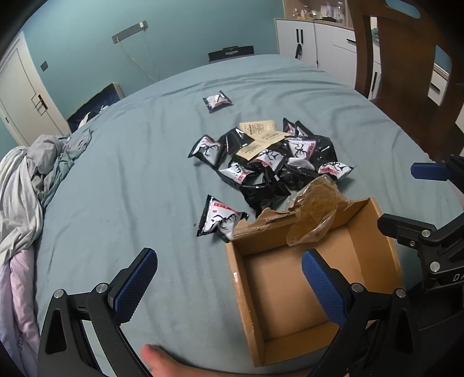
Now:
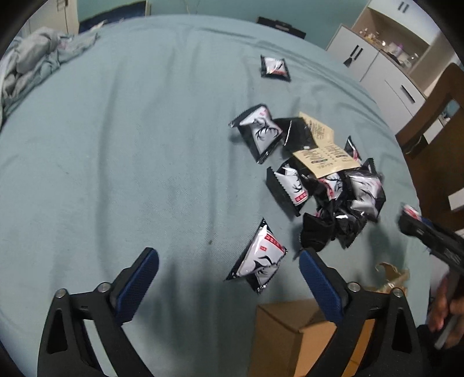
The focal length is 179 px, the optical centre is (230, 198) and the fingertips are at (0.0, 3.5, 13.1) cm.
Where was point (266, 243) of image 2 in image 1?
[216, 208]
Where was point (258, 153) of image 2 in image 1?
[212, 165]
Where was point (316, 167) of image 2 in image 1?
[248, 154]
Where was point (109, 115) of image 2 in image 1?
[124, 182]
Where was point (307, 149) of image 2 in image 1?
[245, 146]
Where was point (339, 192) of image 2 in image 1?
[280, 158]
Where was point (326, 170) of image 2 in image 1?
[255, 152]
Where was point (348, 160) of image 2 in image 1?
[276, 136]
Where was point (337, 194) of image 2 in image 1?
[274, 162]
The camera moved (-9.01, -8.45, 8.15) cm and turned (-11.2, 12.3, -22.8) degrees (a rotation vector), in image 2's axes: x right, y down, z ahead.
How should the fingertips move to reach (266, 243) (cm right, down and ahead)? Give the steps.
Match in image 1: (216, 208)
Lens distortion: small
Without the rotation = (216, 208) rotated by (11.2, -12.3, 22.8) degrees = (181, 159)
Parallax in x = 181 - 266 = -85 px
Pixels from centre = 181 - 230 = -49 px
Depth = (focal length × move right - pixels from centre × move ahead) / parallax = (179 × (-9.01) - (-49) × 8.15) / (-85) = (-1612.79 - (-399.35)) / (-85) = -1213.44 / (-85) = 14.3 cm
Right of the camera ≈ 3.0 cm
Down from the camera ≈ 3.8 cm
From the fingertips = (right, down, depth) - fingertips = (3.0, 3.8, 14.3) - (0.0, 3.5, 13.1) = (3.0, 0.3, 1.2) cm
If I closed now, would that point be between the fingertips? maybe
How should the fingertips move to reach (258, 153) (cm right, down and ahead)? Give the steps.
Match in image 1: (212, 165)
Lens distortion: small
Without the rotation = (212, 165) rotated by (11.2, -12.3, 22.8) degrees = (194, 113)
Parallax in x = 194 - 258 = -64 px
Pixels from centre = 194 - 230 = -36 px
Depth = (focal length × move right - pixels from centre × move ahead) / parallax = (179 × (-9.01) - (-36) × 8.15) / (-64) = (-1612.79 - (-293.4)) / (-64) = -1319.39 / (-64) = 20.6 cm
Right of the camera = (x - centre x) × depth / focal length = (258 - 230) × 20.6 / 179 = 3.2 cm
Down from the camera = (y - centre y) × depth / focal length = (153 - 198) × 20.6 / 179 = -5.2 cm
From the fingertips = (right, down, depth) - fingertips = (3.2, -5.2, 20.6) - (0.0, 3.5, 13.1) = (3.2, -8.7, 7.5) cm
If I closed now, would that point be between the fingertips? no
